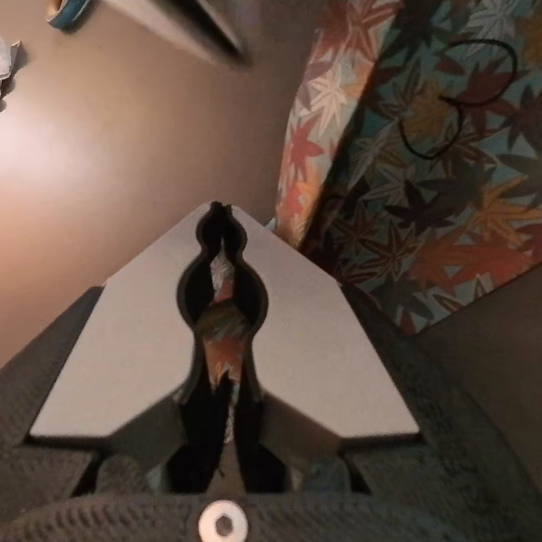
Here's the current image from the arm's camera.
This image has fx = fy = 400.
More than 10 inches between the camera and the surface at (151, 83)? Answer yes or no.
No.

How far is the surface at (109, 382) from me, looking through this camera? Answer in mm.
71 millimetres.

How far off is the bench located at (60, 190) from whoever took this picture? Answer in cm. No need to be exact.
23 centimetres.

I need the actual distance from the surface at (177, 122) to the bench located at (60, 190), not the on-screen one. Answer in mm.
97 millimetres.

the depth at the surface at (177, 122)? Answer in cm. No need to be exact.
19 centimetres.

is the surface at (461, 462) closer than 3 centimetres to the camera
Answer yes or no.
No.

